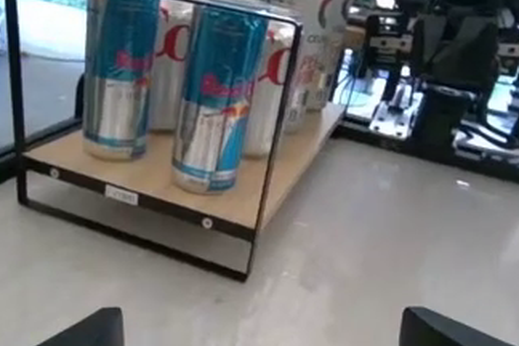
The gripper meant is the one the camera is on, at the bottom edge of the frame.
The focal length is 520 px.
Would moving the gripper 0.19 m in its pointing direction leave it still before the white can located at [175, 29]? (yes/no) Yes.
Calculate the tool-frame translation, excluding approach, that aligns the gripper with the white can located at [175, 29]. Left 0.042 m, up 0.072 m.
